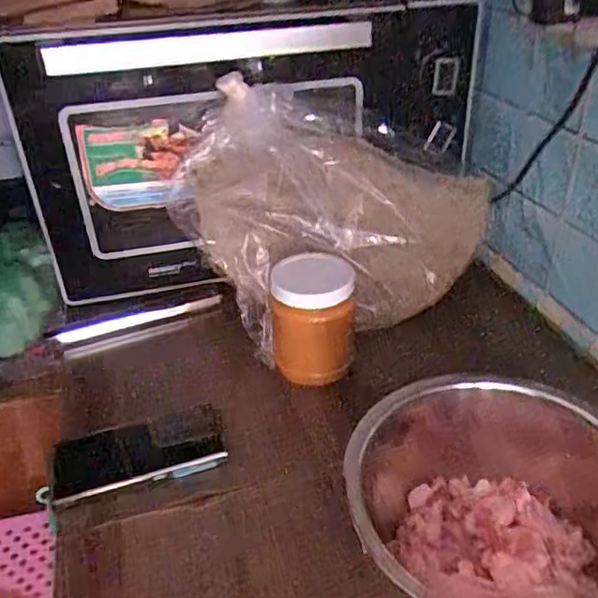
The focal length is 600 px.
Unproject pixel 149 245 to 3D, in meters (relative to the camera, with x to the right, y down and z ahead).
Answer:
(-0.196, -0.071, 0.789)

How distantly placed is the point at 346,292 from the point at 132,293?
346mm

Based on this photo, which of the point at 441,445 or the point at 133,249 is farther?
the point at 133,249

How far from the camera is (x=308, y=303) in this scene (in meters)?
0.625

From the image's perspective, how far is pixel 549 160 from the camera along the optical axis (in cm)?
71.1

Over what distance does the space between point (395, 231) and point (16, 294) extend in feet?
1.716

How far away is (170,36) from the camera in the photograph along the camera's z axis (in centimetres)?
61.9

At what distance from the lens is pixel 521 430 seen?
532mm

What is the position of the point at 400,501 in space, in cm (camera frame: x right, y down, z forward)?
(9.2, 18.3, 54.2)

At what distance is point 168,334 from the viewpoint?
801 mm

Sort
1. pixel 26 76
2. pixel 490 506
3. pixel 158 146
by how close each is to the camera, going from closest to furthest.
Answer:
pixel 490 506
pixel 26 76
pixel 158 146

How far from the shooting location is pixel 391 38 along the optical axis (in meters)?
0.715

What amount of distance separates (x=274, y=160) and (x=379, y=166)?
17.2 centimetres

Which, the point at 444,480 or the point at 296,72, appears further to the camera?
the point at 296,72

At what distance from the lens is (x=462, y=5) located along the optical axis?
2.341 feet

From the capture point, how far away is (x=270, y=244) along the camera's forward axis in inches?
28.76

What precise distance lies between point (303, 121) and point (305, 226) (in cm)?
12.0

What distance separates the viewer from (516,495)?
44.9 centimetres

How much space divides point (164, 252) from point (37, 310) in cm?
21.2

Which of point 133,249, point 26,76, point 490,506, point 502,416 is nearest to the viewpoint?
point 490,506

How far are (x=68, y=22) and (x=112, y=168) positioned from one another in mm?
166

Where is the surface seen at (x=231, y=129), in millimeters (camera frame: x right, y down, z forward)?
(-69, -175, 623)

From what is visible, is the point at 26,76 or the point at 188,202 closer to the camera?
the point at 26,76
